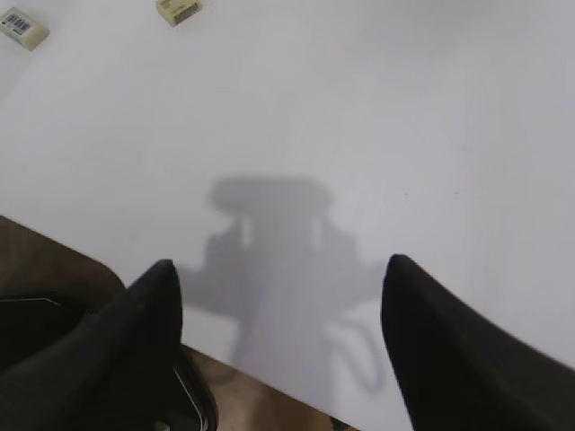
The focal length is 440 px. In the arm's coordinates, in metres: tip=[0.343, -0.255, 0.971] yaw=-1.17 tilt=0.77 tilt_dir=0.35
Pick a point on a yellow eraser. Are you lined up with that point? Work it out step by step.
Yellow eraser: pixel (16, 24)
Spot straight below the gripper: (267, 330)
Gap right in the picture ≈ -0.196 m
Gap up in the picture ≈ 0.233 m
Picture right, in the arm's axes = (cos(yaw), sin(yaw)) = (cos(-1.17), sin(-1.17)) = (0.390, -0.921)
Picture up, in the arm's axes = (-sin(yaw), cos(yaw)) = (0.921, 0.390)
Move = gap right * picture right + gap up * picture up = -0.196 * (0.390, -0.921) + 0.233 * (0.921, 0.390) = (0.138, 0.271) m
Goal = tip + move = (0.343, -0.255) + (0.138, 0.271) = (0.481, 0.016) m
Distance to move = sqrt(0.138^2 + 0.271^2) = 0.304 m
Lined up (within 0.02 m)? 0.304 >= 0.02, so no
